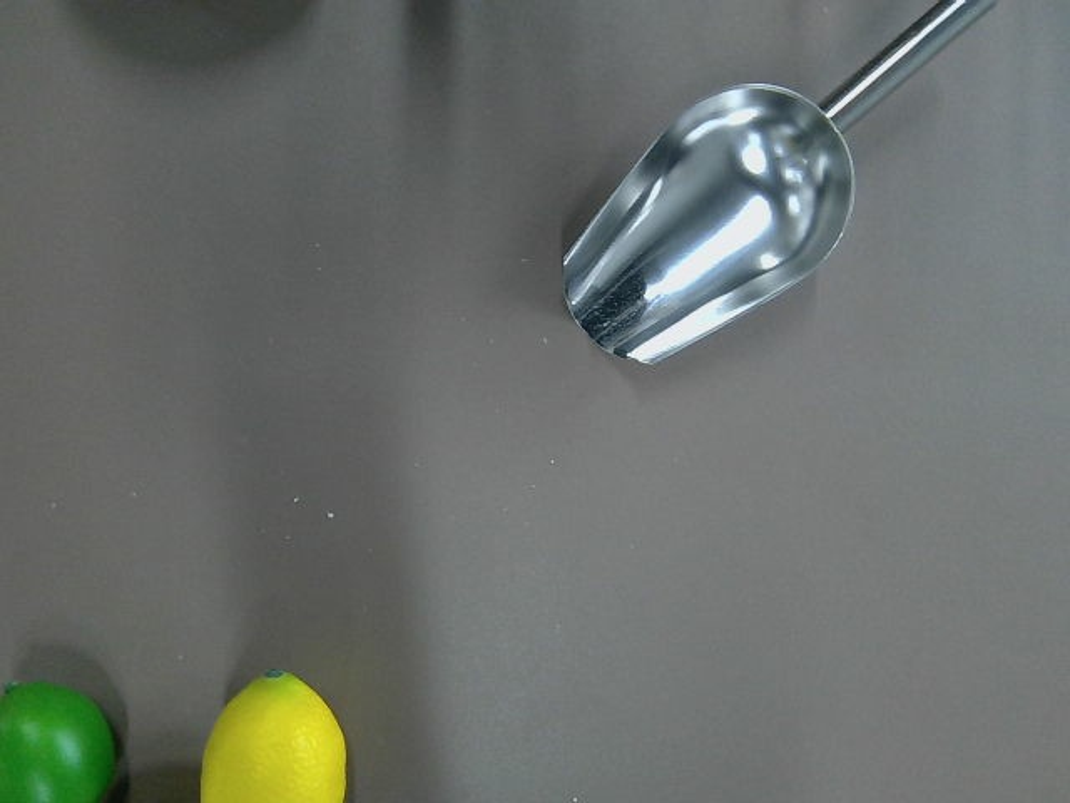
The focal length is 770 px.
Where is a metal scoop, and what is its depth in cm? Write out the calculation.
Position in the image: (711, 219)
Opposite edges: (715, 93), (845, 223)
Size in pixels = sqrt((845 - 715)^2 + (223 - 93)^2) = 184 px
Real size: about 8.8 cm
Distance from the camera = focal length * real size / size in pixels = 770 * 8.8 / 184 = 36.8 cm
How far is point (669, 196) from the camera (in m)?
0.375
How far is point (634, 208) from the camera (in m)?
0.376
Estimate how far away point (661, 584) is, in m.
0.410
